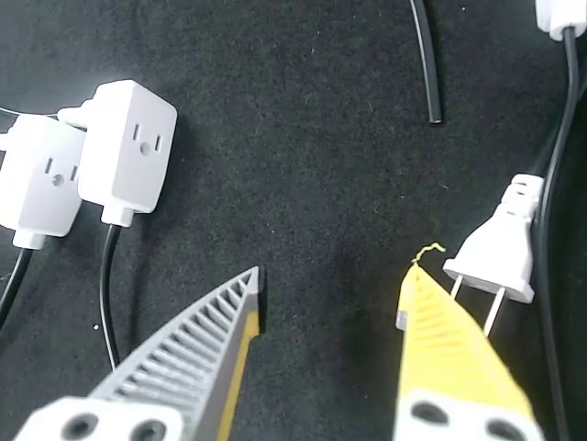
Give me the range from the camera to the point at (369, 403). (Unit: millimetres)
139

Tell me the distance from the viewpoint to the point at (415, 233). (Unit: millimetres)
147

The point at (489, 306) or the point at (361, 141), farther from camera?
point at (361, 141)

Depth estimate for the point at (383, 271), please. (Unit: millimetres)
147

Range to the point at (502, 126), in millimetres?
146

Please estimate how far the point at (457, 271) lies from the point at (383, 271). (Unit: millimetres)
25

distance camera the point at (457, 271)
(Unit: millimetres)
131

